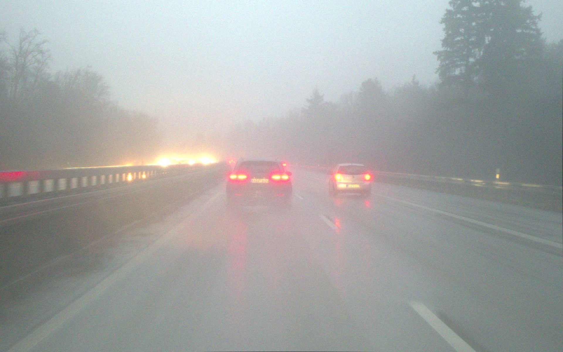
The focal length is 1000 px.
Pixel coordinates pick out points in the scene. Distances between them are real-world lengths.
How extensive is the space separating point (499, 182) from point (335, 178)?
22.5 feet

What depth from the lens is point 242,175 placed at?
2706cm

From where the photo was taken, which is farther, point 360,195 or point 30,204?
point 360,195

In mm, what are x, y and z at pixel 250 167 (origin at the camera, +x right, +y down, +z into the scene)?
(-772, -137, 26923)

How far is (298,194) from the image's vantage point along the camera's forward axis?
88.8ft

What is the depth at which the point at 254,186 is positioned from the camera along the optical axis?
27.0m

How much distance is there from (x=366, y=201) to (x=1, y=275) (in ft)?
103

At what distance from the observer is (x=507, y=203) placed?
4182 cm

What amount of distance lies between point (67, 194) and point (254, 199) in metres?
7.33

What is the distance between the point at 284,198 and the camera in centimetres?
2699

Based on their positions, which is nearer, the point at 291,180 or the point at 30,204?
the point at 30,204

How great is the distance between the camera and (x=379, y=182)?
41494mm

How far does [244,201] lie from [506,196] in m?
18.1

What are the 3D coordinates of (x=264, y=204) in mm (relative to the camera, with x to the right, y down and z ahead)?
(-393, 857, 26962)

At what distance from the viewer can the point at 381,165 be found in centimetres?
4152

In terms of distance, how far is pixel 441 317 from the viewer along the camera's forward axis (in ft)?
31.8

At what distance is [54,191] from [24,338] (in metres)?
11.2

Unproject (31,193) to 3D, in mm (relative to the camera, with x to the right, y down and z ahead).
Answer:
(-4432, 376, 17931)

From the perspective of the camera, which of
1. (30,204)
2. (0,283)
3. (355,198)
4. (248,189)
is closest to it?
(0,283)

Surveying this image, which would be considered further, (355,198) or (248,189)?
(355,198)

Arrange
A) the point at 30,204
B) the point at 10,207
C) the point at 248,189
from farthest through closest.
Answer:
1. the point at 248,189
2. the point at 30,204
3. the point at 10,207

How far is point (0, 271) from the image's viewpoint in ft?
35.0

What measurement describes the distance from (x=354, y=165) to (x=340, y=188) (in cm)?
112
